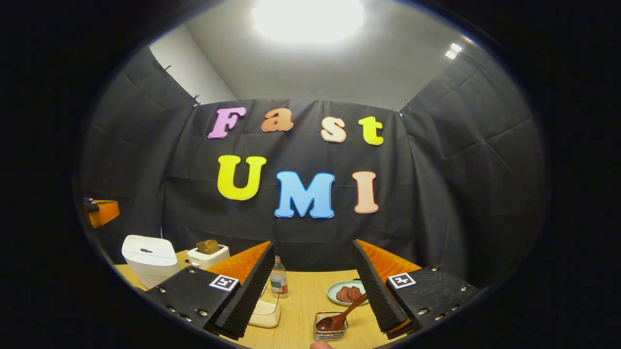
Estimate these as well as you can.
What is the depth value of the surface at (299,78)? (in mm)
2049 mm.
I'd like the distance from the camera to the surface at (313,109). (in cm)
116.5 cm.
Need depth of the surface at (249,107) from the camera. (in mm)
1131 mm.
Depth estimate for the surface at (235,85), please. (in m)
2.130 m.
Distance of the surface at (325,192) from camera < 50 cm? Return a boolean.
False
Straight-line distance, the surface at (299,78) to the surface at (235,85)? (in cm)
124.1 cm.
